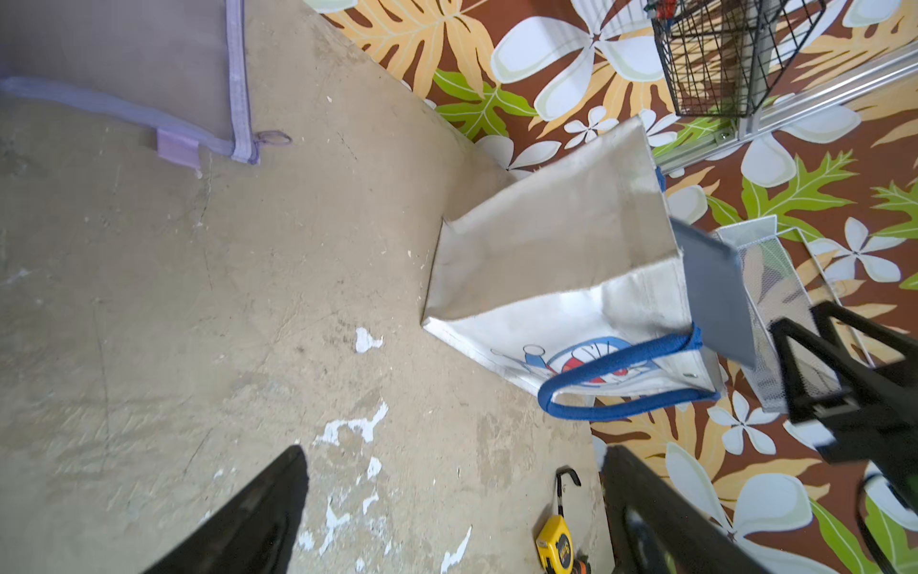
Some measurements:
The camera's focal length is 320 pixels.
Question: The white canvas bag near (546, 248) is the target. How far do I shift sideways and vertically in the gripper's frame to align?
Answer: It's 86 millimetres to the right and 23 millimetres down in the gripper's frame.

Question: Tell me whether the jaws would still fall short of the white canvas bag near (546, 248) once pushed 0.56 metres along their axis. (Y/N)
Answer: N.

